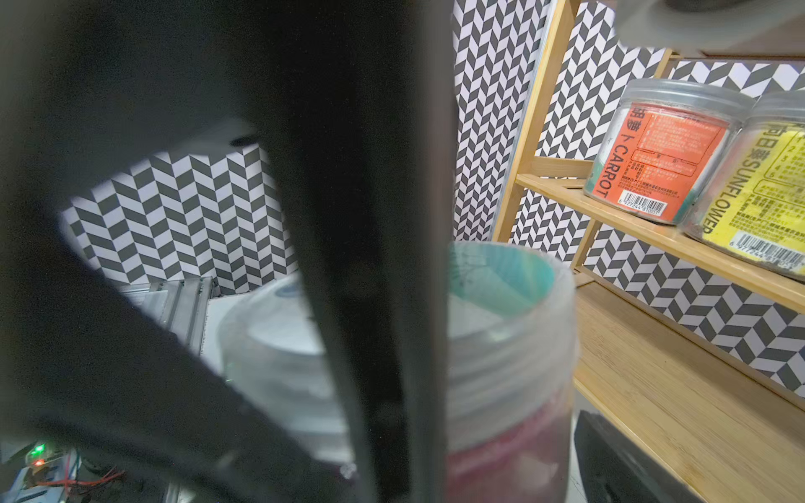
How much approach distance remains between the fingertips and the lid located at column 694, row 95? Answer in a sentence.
The forward distance from the fingertips along the tool axis to the lid located at column 694, row 95 is 14.7 cm.
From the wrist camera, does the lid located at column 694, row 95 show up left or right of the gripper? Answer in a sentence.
Compared with the jaws, the lid located at column 694, row 95 is off to the right.
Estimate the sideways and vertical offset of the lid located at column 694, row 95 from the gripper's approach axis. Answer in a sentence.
In the end effector's frame, pointing the fingers straight at the lid located at column 694, row 95 calls for a shift of 17.1 cm to the right and 9.9 cm up.
